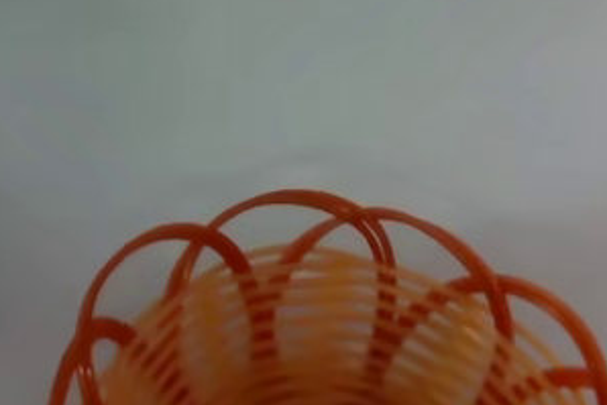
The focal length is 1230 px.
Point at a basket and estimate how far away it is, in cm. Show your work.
Pixel: (298, 361)
Edges: (64, 357), (603, 357)
Size in the image = 603 - 64 = 539 px
True size ≈ 11.7 cm
Depth = focal length * true size / size in the image = 1230 * 11.7 / 539 = 26.7 cm
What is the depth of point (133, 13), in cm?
33.8
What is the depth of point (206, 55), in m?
0.33
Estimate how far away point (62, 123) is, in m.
0.31
